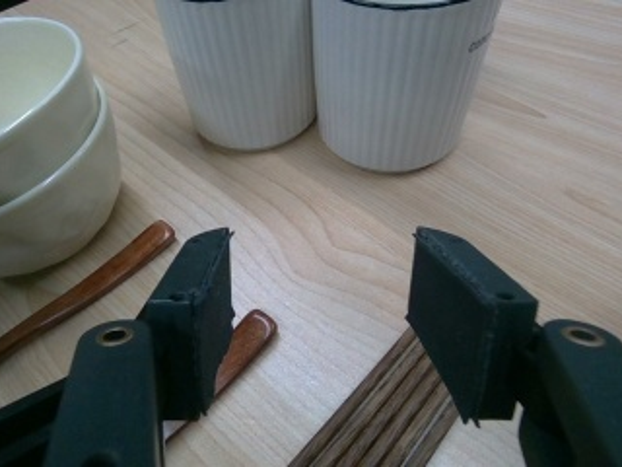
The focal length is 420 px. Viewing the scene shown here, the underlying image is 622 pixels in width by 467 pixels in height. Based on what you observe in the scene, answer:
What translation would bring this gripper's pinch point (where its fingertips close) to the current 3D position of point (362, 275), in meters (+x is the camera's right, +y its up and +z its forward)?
(0.022, -0.014, 0.092)

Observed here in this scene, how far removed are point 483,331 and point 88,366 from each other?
0.208 feet

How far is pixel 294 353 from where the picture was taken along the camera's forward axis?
18.2 cm

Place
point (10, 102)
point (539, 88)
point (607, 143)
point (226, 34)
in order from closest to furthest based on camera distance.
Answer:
1. point (226, 34)
2. point (10, 102)
3. point (607, 143)
4. point (539, 88)

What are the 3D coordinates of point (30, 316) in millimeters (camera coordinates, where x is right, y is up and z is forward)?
(-131, -38, 188)

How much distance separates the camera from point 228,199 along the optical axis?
23.9 cm

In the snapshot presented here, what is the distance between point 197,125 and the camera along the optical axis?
0.260 m

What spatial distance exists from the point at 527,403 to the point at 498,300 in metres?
0.018

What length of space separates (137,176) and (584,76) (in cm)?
30.0

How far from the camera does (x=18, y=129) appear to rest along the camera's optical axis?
14.6cm

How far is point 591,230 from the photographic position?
215 millimetres

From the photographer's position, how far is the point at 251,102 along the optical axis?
8.98 inches

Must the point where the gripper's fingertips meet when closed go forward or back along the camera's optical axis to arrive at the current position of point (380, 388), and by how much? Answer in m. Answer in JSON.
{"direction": "forward", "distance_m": 0.055}

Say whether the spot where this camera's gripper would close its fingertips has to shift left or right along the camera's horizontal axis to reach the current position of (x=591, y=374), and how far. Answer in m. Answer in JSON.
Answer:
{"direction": "right", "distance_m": 0.037}

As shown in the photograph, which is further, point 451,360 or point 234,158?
point 234,158

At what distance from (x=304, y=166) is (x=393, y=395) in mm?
140

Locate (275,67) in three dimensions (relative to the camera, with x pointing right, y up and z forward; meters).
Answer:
(-0.019, 0.085, 0.215)

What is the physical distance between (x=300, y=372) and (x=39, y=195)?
129 millimetres

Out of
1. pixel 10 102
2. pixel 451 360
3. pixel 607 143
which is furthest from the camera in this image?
pixel 607 143

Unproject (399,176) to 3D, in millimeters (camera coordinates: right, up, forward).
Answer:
(50, 33, 244)

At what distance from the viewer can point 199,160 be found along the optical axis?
10.27 inches

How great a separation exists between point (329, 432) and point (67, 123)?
0.160 metres

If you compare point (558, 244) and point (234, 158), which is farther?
point (234, 158)

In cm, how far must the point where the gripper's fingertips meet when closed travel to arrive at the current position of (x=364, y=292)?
9.1

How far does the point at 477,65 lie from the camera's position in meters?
0.201

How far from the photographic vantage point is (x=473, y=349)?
0.254 feet

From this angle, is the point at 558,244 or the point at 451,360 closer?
the point at 451,360
